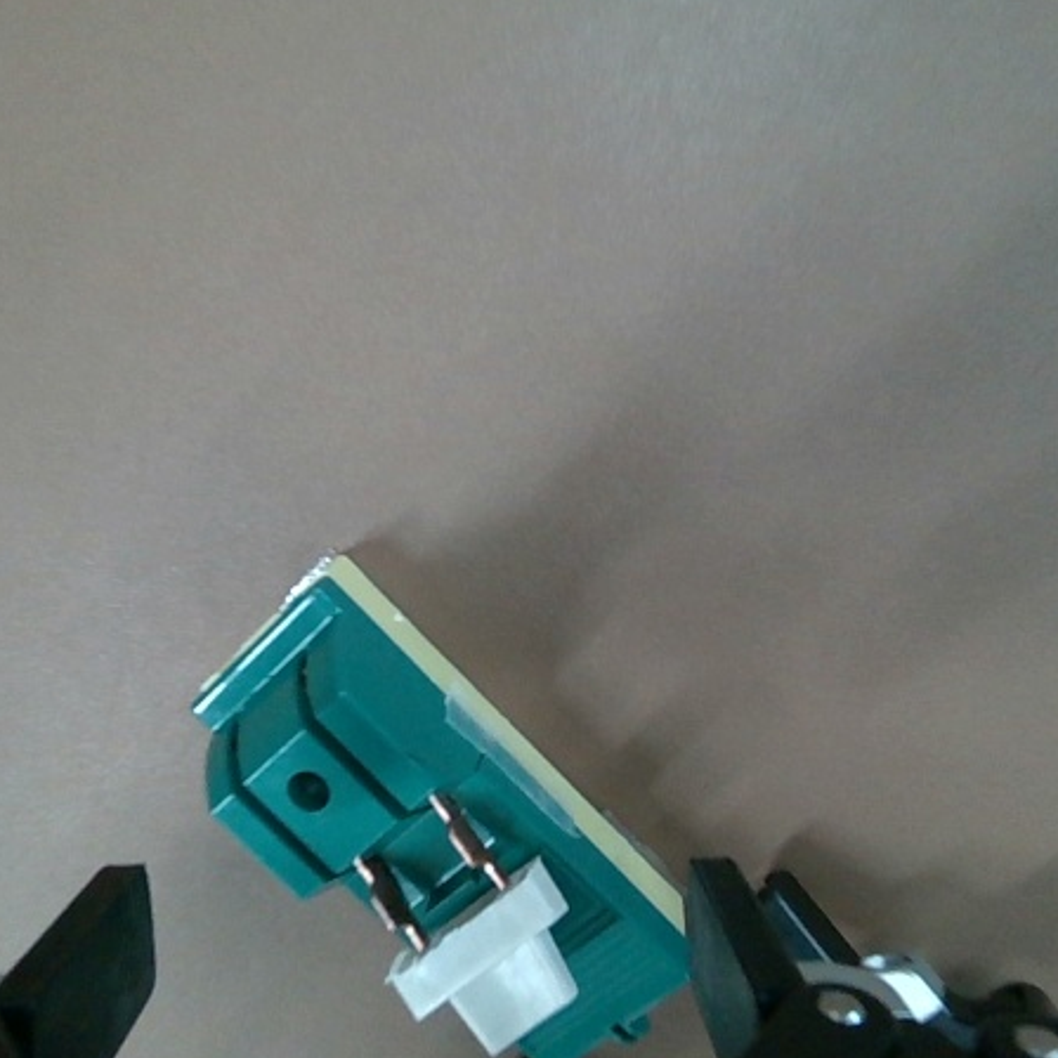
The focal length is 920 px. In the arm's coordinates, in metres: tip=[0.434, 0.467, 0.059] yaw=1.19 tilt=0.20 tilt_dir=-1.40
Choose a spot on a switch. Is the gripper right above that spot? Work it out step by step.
Switch: at (343, 756)
Spot straight below the gripper: (446, 817)
Gap right in the image: about -0.019 m
Gap up in the image: about 0.016 m
Image right, in the arm's axes = (cos(yaw), sin(yaw)) = (cos(1.19), sin(1.19)) = (0.372, 0.928)
Image up, in the arm's axes = (-sin(yaw), cos(yaw)) = (-0.928, 0.372)
Move = gap right * image right + gap up * image up = -0.019 * (0.372, 0.928) + 0.016 * (-0.928, 0.372) = (-0.022, -0.012) m
Target = tip + move = (0.434, 0.467) + (-0.022, -0.012) = (0.412, 0.455) m
Distance to move = sqrt((-0.022)^2 + (-0.012)^2) = 0.025 m
Lined up (within 0.02 m)? 0.025 >= 0.02, so no
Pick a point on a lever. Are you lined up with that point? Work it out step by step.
Lever: at (419, 978)
Spot straight below the gripper: (446, 817)
Gap right in the image: about -0.005 m
Gap up in the image: about -0.029 m
Image right, in the arm's axes = (cos(yaw), sin(yaw)) = (cos(1.19), sin(1.19)) = (0.372, 0.928)
Image up, in the arm's axes = (-sin(yaw), cos(yaw)) = (-0.928, 0.372)
Move = gap right * image right + gap up * image up = -0.005 * (0.372, 0.928) + (-0.029) * (-0.928, 0.372) = (0.025, -0.015) m
Target = tip + move = (0.434, 0.467) + (0.025, -0.015) = (0.459, 0.452) m
Distance to move = sqrt(0.025^2 + (-0.015)^2) = 0.029 m
Lined up (within 0.02 m)? 0.029 >= 0.02, so no
